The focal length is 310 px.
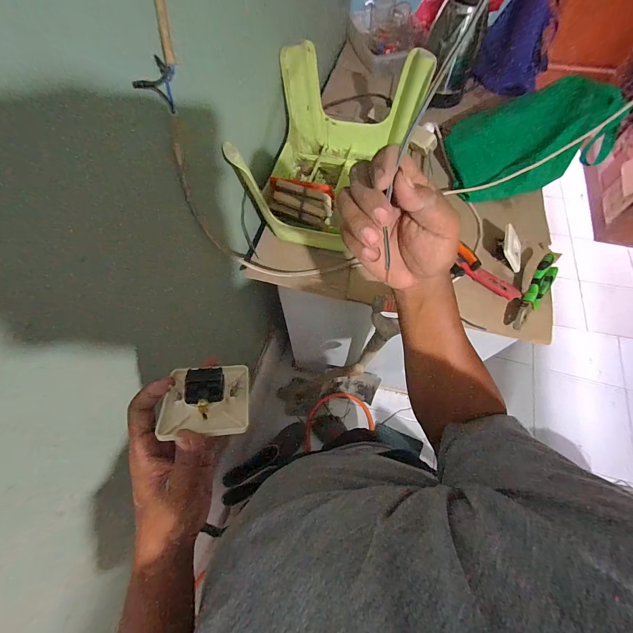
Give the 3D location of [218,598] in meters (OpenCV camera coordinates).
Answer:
(-0.089, 0.258, 0.282)

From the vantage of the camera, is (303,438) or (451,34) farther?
(303,438)

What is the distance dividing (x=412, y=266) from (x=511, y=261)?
0.482 meters

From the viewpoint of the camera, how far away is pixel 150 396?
0.986 ft

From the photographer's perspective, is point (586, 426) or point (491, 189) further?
point (586, 426)

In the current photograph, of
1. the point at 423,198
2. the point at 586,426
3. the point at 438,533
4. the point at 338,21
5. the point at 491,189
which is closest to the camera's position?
the point at 438,533

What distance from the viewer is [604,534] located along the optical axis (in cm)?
16.6

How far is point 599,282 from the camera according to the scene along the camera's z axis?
1.681 m

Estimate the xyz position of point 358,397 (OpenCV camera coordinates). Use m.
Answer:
(0.189, 0.363, 1.376)

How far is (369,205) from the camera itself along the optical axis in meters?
0.234

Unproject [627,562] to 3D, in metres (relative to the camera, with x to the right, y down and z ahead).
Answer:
(0.153, 0.121, 0.152)

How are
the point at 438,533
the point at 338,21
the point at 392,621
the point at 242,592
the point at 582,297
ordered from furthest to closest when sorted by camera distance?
the point at 582,297
the point at 338,21
the point at 242,592
the point at 438,533
the point at 392,621

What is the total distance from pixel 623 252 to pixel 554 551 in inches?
89.73

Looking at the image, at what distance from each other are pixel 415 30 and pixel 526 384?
1.447 metres

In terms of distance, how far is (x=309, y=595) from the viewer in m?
0.209

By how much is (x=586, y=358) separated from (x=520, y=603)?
1869 millimetres

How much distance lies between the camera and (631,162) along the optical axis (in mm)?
1612

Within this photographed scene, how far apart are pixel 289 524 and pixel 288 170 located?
76.6 cm

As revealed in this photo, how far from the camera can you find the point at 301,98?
0.733 m

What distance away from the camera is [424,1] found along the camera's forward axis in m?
0.985

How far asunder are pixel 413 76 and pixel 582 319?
62.78 inches

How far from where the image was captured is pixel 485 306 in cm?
65.3

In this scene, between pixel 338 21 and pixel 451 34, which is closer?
pixel 451 34
